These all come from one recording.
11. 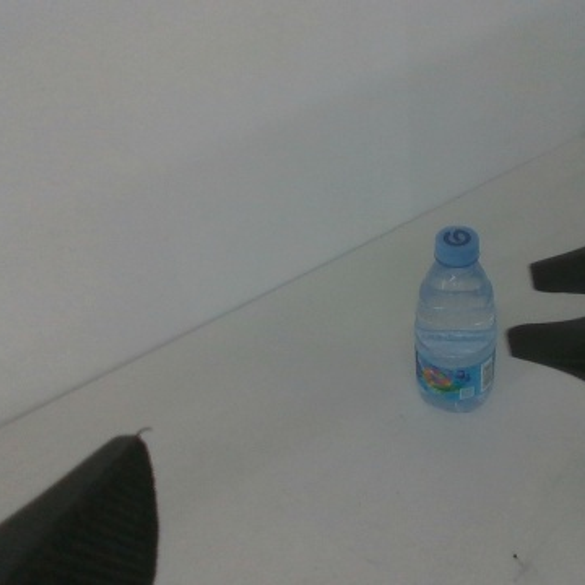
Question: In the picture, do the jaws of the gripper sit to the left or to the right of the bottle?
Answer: Left.

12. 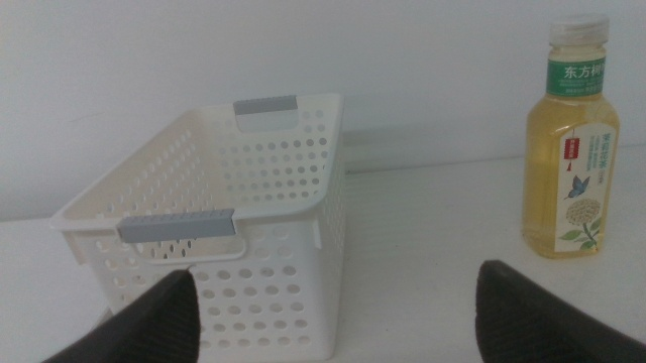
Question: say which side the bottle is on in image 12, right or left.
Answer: Right.

